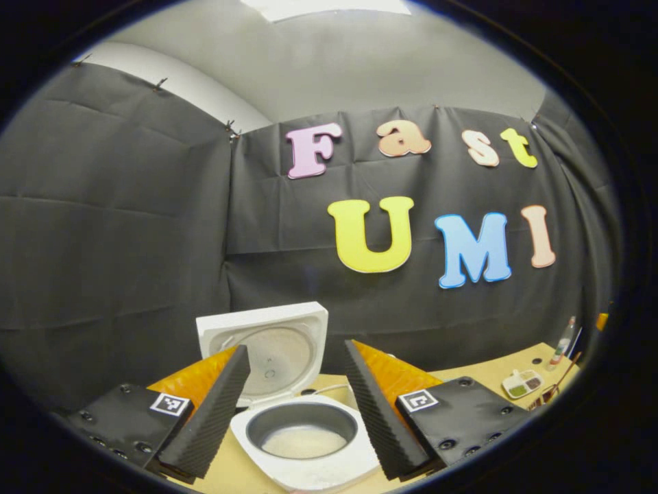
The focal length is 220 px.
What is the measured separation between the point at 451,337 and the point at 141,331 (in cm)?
115.7

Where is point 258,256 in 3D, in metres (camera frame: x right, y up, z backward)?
(-0.324, -0.049, -0.964)

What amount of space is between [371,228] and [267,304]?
57.6 cm

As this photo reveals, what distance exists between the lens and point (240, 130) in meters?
1.25

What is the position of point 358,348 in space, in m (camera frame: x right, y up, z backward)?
(0.023, -0.078, -0.136)

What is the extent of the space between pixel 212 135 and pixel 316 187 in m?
0.74

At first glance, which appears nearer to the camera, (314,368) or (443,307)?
(314,368)

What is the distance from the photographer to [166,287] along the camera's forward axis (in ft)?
2.13

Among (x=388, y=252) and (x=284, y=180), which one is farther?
(x=284, y=180)

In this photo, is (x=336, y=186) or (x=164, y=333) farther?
(x=336, y=186)

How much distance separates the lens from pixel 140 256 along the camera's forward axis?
1.809 ft

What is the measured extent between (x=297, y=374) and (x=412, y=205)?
2.525ft

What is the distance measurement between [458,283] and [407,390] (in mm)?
813

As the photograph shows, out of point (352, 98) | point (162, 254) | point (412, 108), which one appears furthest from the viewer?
point (352, 98)

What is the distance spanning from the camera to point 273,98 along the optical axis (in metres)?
2.06

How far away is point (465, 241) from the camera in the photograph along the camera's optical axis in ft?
2.46

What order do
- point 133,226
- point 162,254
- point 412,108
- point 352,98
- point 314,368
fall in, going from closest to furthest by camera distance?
point 314,368, point 133,226, point 162,254, point 412,108, point 352,98

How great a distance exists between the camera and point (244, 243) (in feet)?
3.27

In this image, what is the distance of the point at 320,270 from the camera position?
2.899 ft

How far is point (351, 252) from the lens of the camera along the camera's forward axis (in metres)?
0.85

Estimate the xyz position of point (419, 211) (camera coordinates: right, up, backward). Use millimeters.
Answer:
(369, 159, -826)

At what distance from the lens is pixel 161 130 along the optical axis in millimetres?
622

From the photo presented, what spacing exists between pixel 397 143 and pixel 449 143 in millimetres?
264
